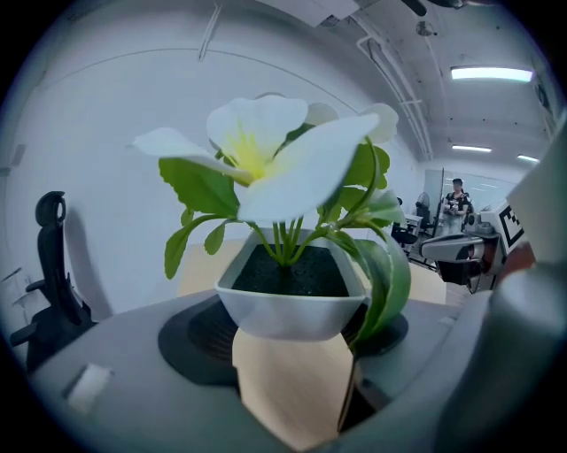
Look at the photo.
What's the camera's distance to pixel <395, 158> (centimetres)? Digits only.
199.7
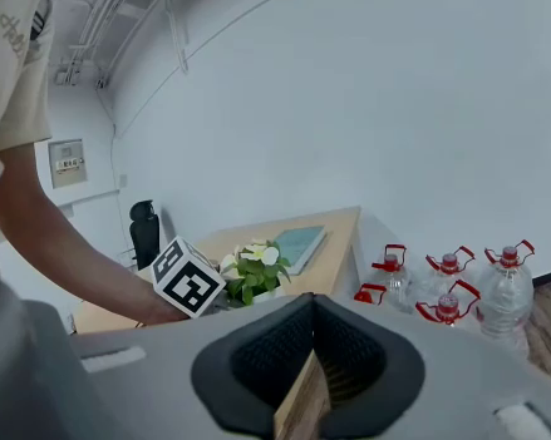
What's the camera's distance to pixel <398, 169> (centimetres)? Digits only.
71.2
